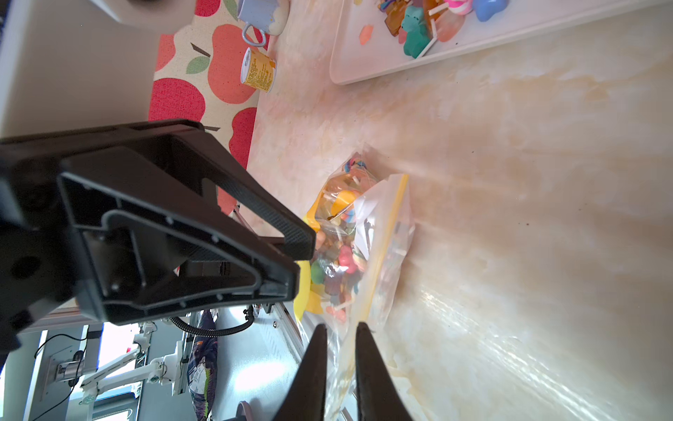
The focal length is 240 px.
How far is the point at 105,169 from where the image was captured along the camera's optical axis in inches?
2.88

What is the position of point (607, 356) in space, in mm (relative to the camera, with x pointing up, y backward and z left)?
(-68, -111, -127)

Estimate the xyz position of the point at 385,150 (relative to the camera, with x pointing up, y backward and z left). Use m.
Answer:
(0.051, -0.242, -0.049)

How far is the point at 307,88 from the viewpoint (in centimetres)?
40.6

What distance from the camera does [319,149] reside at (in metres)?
0.350

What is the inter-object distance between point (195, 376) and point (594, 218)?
840 millimetres

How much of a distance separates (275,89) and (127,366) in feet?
4.074

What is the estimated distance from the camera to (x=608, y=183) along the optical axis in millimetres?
117

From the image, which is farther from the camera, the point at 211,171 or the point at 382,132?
the point at 382,132

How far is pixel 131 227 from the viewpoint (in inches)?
3.10

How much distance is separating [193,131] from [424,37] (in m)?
0.199

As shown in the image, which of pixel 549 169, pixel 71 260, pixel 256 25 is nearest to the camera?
pixel 71 260

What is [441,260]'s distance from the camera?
0.181m

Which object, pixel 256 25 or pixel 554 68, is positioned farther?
pixel 256 25

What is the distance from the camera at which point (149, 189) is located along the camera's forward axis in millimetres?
76

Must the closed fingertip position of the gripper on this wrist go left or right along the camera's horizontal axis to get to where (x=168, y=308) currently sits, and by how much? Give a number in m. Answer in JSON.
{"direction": "left", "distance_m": 0.065}

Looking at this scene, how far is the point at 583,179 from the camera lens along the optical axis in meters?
0.124

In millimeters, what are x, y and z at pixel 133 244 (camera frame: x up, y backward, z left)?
(-13, -82, 72)

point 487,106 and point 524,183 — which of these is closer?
point 524,183

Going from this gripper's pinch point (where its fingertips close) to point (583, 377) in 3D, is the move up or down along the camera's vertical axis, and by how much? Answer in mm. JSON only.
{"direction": "down", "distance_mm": 30}

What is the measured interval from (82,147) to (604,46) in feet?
0.769

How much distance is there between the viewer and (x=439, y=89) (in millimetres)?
200

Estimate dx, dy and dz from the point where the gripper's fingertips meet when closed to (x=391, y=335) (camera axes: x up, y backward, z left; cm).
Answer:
(-5.9, -11.4, -4.7)

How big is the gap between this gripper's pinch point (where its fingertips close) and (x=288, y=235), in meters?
0.046

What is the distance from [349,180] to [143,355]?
134.1cm

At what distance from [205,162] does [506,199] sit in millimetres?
174

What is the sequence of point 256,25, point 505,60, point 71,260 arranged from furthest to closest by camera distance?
point 256,25 → point 505,60 → point 71,260
